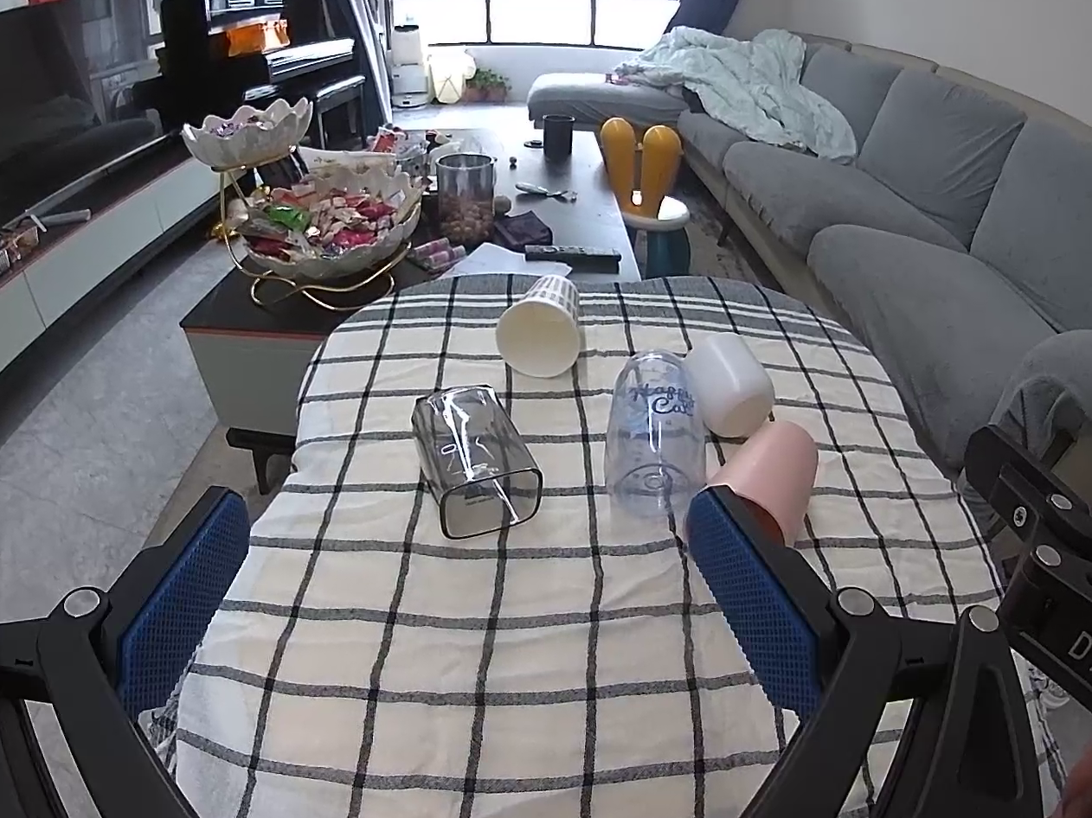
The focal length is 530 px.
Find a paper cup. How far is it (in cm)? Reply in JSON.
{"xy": [539, 332], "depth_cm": 46.5}
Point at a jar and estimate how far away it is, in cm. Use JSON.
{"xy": [466, 180], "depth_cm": 89.1}
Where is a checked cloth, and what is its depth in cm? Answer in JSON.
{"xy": [543, 695], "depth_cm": 24.9}
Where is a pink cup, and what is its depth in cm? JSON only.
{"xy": [769, 472], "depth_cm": 29.0}
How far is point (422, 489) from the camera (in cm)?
38.0
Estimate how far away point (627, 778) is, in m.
0.200
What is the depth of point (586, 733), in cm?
22.6
